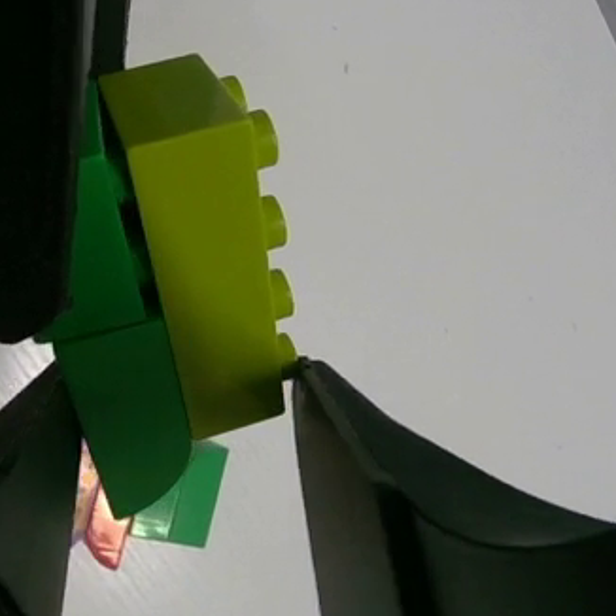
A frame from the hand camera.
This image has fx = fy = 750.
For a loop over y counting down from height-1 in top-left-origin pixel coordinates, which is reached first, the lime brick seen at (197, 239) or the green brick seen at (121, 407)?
the green brick
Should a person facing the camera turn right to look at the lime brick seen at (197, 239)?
yes
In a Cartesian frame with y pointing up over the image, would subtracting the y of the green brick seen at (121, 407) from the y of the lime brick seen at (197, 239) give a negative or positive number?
positive
